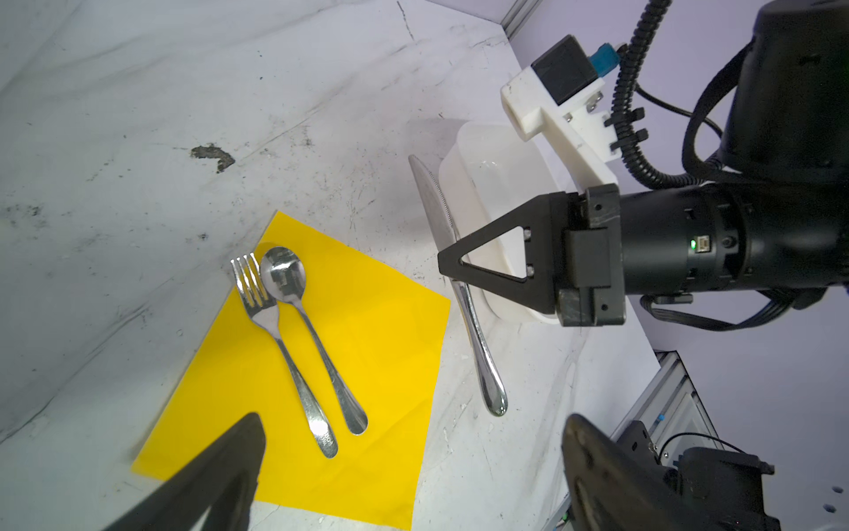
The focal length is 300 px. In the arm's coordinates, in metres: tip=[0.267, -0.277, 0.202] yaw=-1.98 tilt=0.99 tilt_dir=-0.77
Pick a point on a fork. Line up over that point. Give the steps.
Fork: at (275, 322)
Spot straight below the gripper: (305, 421)
Offset right in the picture: about -0.034 m
Offset up in the picture: about 0.070 m
Picture right, in the arm's axes = (cos(yaw), sin(yaw)) = (cos(-1.98), sin(-1.98)) = (-0.398, -0.917)
Picture up, in the arm's axes = (-sin(yaw), cos(yaw)) = (0.917, -0.398)
Move = offset right * picture right + offset up * picture up = -0.034 * (-0.398, -0.917) + 0.070 * (0.917, -0.398) = (0.078, 0.003) m
Goal = tip + move = (0.267, -0.277) + (0.078, 0.003) = (0.345, -0.274) m
Length of the move = sqrt(0.078^2 + 0.003^2) = 0.078 m
Lined up before the move (within 0.02 m)? 0.078 >= 0.02, so no
